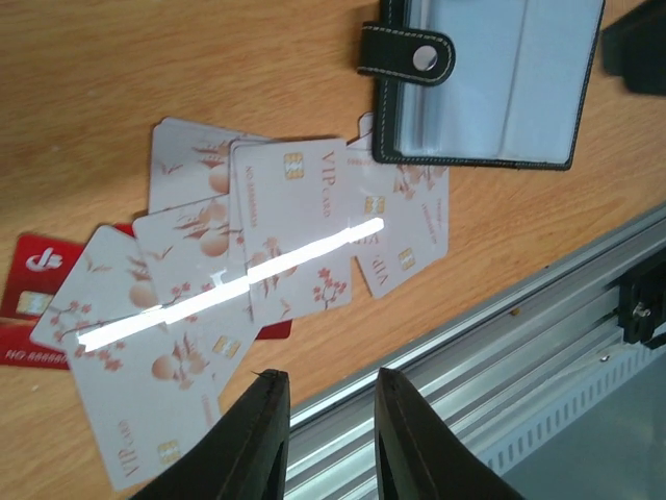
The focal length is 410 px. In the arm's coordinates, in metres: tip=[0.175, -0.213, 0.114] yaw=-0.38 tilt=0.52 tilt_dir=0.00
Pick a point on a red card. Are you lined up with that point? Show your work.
Red card: pixel (31, 286)
Where the gripper would land: (224, 266)
Error right in the picture ≈ -0.073 m
Error up in the picture ≈ 0.002 m
Picture right, in the arm's axes = (cos(yaw), sin(yaw)) = (cos(-0.38), sin(-0.38)) = (0.929, -0.371)
Picture up, in the arm's axes = (-sin(yaw), cos(yaw)) = (0.371, 0.929)
Move = error right × picture right + error up × picture up = -0.073 × (0.929, -0.371) + 0.002 × (0.371, 0.929) = (-0.067, 0.029) m
Goal = tip + move = (0.175, -0.213) + (-0.067, 0.029) = (0.108, -0.184) m
Distance to move = √((-0.067)² + 0.029²) = 0.073 m
Lined up (within 0.02 m)? 0.073 ≥ 0.02, so no
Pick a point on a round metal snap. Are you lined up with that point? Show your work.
Round metal snap: pixel (424, 59)
Where the gripper would land: (224, 266)
Error right in the picture ≈ 0.079 m
Error up in the picture ≈ 0.089 m
Picture right, in the arm's axes = (cos(yaw), sin(yaw)) = (cos(-0.38), sin(-0.38)) = (0.929, -0.371)
Picture up, in the arm's axes = (-sin(yaw), cos(yaw)) = (0.371, 0.929)
Move = error right × picture right + error up × picture up = 0.079 × (0.929, -0.371) + 0.089 × (0.371, 0.929) = (0.106, 0.053) m
Goal = tip + move = (0.175, -0.213) + (0.106, 0.053) = (0.281, -0.160) m
Distance to move = √(0.106² + 0.053²) = 0.119 m
Lined up (within 0.02 m)? 0.119 ≥ 0.02, so no
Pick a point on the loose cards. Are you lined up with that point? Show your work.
Loose cards: pixel (291, 229)
Where the gripper would land: (224, 266)
Error right in the picture ≈ 0.033 m
Error up in the picture ≈ 0.015 m
Picture right, in the arm's axes = (cos(yaw), sin(yaw)) = (cos(-0.38), sin(-0.38)) = (0.929, -0.371)
Picture up, in the arm's axes = (-sin(yaw), cos(yaw)) = (0.371, 0.929)
Move = error right × picture right + error up × picture up = 0.033 × (0.929, -0.371) + 0.015 × (0.371, 0.929) = (0.036, 0.002) m
Goal = tip + move = (0.175, -0.213) + (0.036, 0.002) = (0.211, -0.211) m
Distance to move = √(0.036² + 0.002²) = 0.036 m
Lined up (within 0.02 m)? 0.036 ≥ 0.02, so no
